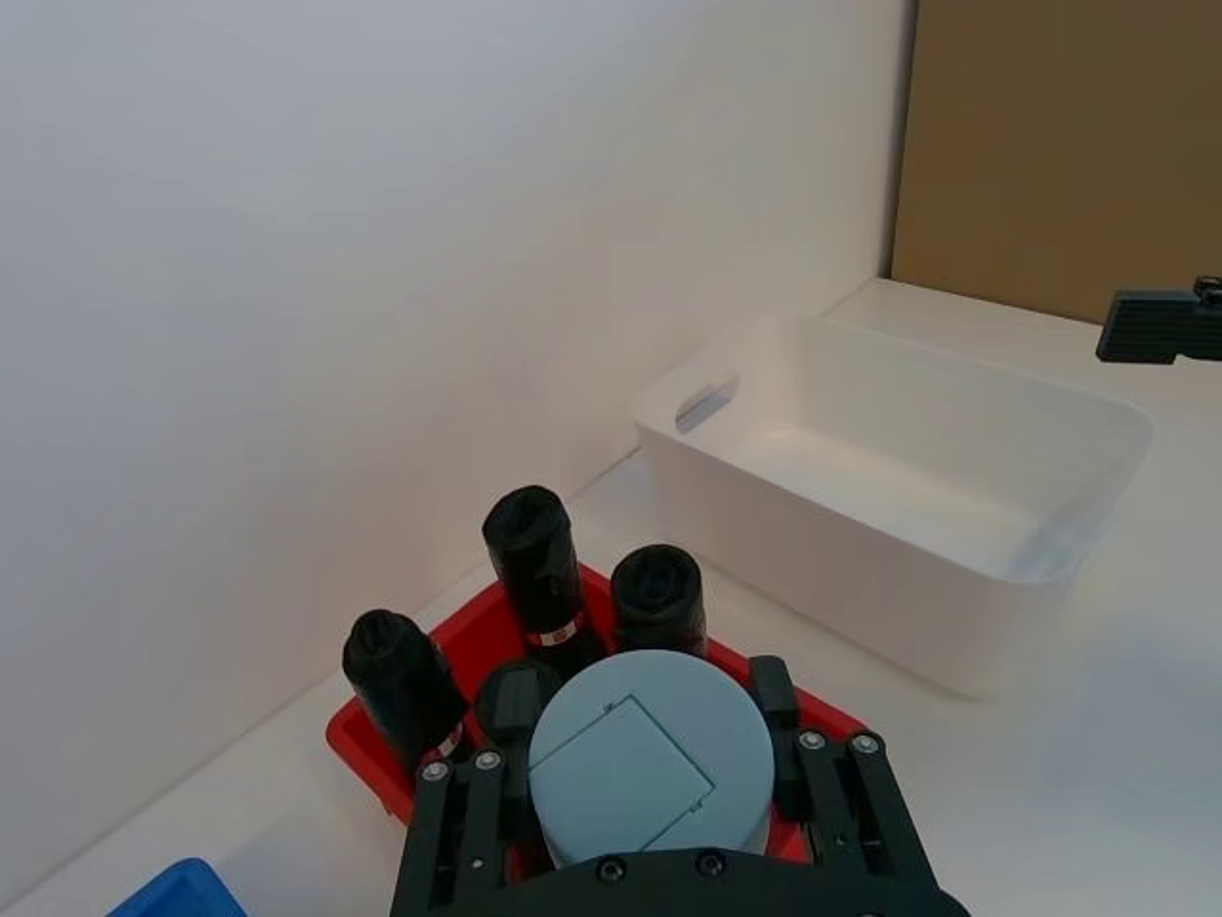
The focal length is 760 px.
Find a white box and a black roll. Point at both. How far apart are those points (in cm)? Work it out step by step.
White box: at (919, 495), depth ~ 58.7 cm
Black roll: at (655, 581), depth ~ 33.5 cm
Gap across the image ~ 22.1 cm
Depth gap = 58.7 - 33.5 = 25.2 cm
Distance = sqrt(gap across the image**2 + depth gap**2) = sqrt(22.1**2 + 25.2**2) = 33.5 cm
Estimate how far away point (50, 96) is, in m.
0.31
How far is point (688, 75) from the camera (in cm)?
56.3
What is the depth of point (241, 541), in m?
0.44
